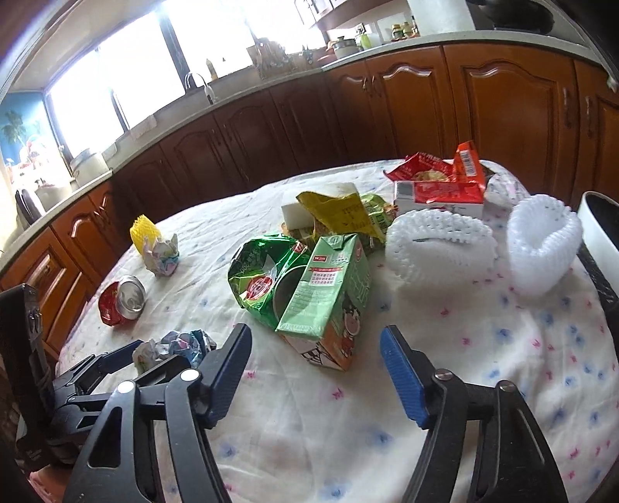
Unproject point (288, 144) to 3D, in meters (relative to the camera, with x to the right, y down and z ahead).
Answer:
(-0.160, -0.735, 1.304)

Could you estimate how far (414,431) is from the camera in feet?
0.33

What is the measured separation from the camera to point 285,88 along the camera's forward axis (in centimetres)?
108.9

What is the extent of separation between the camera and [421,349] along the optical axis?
0.14 metres

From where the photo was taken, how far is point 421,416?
0.06 metres

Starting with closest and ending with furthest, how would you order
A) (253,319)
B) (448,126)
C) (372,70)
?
1. (253,319)
2. (448,126)
3. (372,70)

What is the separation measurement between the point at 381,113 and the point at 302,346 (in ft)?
3.81

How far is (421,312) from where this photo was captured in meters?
0.16

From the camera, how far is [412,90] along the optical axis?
0.68 m

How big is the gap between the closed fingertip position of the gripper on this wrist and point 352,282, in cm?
4.2

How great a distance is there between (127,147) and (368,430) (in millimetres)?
2070

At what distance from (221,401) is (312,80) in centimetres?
155.2

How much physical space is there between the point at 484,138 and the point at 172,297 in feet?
2.96

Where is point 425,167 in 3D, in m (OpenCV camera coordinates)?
(0.134, -0.119, 0.249)

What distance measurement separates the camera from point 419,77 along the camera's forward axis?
0.60 metres

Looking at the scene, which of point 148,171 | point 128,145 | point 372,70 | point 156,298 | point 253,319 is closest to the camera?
point 253,319

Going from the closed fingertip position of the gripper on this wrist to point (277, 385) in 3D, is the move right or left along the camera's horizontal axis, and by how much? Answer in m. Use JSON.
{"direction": "left", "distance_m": 0.027}

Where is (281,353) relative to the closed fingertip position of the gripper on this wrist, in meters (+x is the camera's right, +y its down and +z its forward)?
(-0.026, 0.030, 0.040)

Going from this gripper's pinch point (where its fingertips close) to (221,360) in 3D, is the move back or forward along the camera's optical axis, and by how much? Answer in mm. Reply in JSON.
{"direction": "back", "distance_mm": 45}

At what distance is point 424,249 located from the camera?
0.15 m

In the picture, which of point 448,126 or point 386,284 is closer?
point 386,284

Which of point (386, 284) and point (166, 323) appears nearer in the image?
point (386, 284)

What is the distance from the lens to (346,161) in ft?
4.92

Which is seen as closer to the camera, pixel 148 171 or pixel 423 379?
pixel 423 379

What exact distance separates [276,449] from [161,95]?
2.18 metres

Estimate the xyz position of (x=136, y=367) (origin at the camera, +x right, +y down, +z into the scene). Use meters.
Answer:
(-0.143, 0.082, 0.139)

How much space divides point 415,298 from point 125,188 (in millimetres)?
1542
